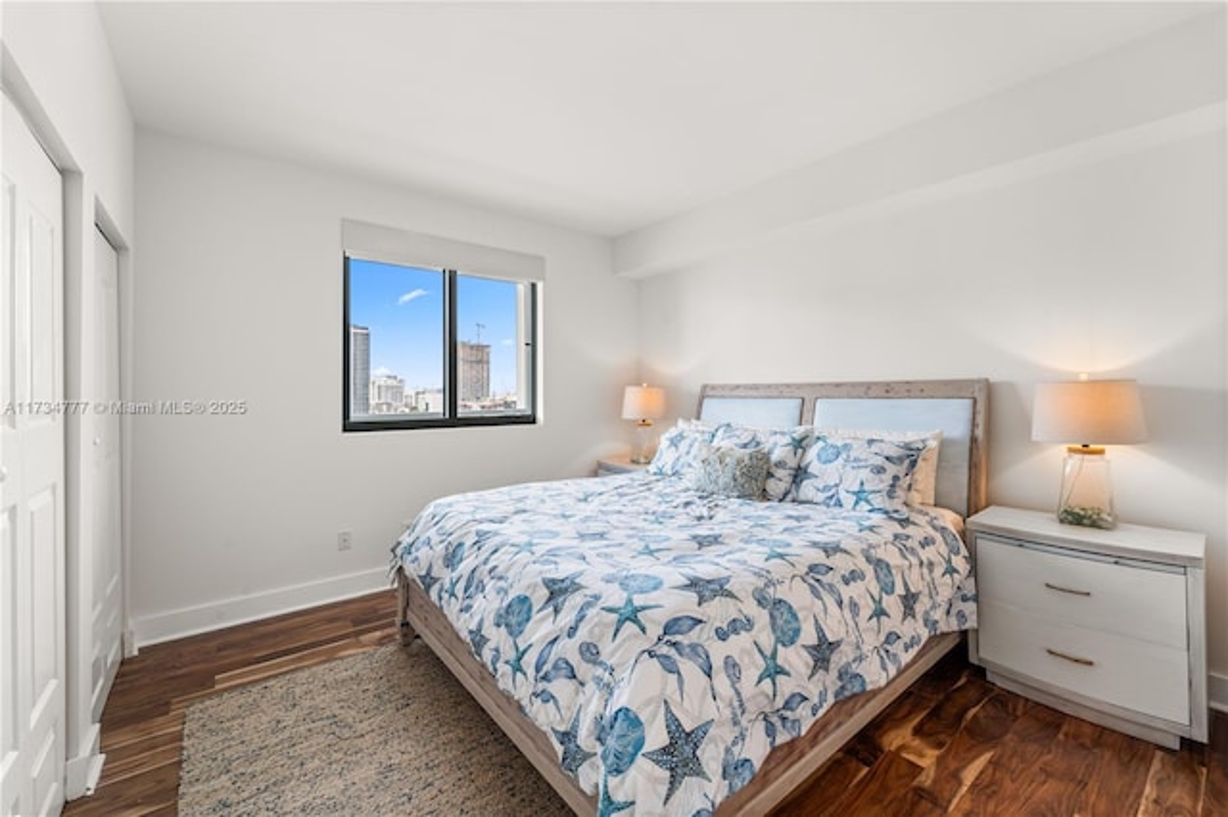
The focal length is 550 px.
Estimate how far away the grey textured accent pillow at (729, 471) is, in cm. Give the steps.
Endpoints: (692, 471), (767, 471)
Physical size: about 37.8 cm
Size in the image = 767 - 692 = 75 px
Distance = focal length * physical size / size in the image = 550 * 37.8 / 75 = 277.2 cm
